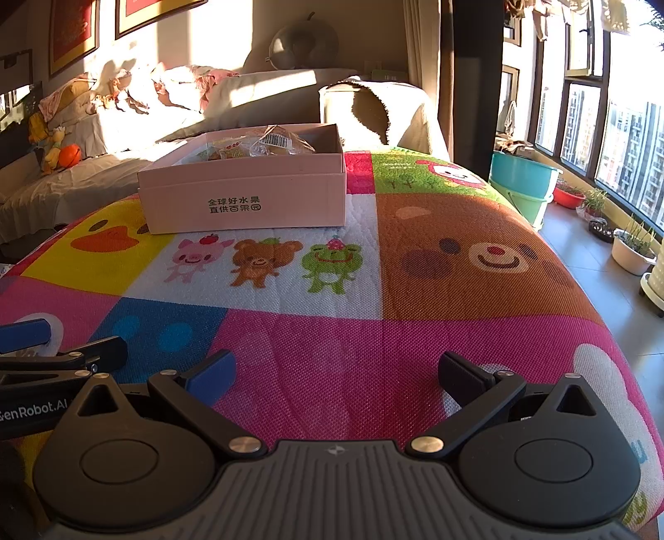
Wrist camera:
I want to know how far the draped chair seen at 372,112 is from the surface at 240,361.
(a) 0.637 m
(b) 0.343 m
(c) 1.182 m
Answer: a
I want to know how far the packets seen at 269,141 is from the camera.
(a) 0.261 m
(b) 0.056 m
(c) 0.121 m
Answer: a
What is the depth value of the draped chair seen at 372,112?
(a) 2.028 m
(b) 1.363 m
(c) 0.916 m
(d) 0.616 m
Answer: d
